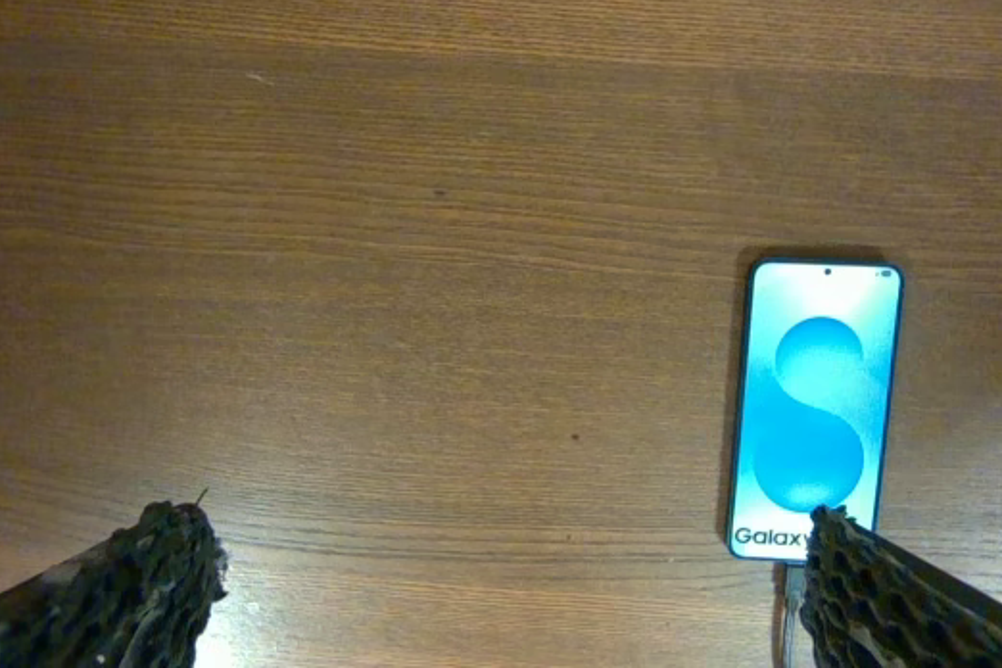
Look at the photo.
| width of the phone (cm) | 7.6 |
| the phone max extent (cm) | 15.9 |
